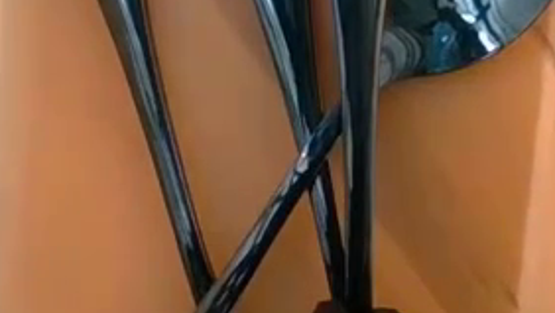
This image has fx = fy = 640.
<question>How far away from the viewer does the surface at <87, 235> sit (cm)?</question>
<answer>13.4 centimetres</answer>
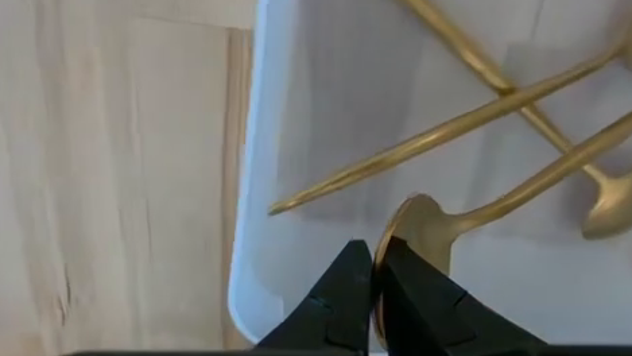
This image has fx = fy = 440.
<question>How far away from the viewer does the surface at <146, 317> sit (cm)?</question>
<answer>19.9 centimetres</answer>
